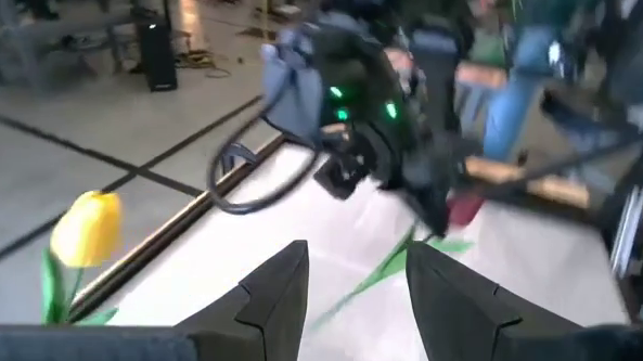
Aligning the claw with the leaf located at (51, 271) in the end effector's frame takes 0.185 m left and 0.062 m down.
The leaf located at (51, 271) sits 0.216 m from the gripper's fingertips.
